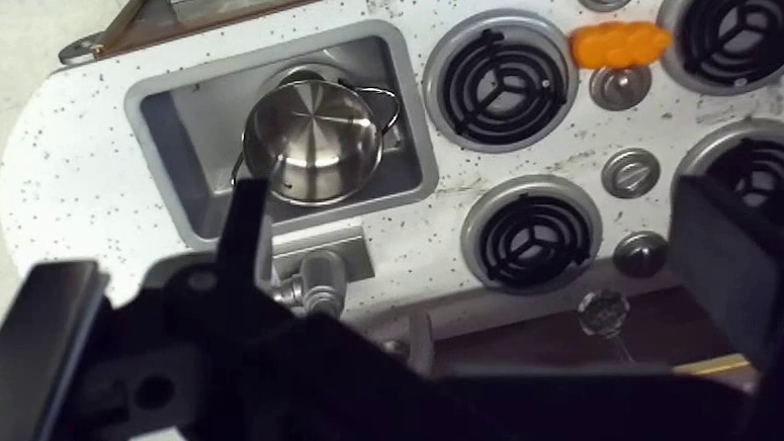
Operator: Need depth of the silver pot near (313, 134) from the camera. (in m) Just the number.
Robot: 0.705
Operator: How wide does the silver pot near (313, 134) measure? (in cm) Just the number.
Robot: 13.3
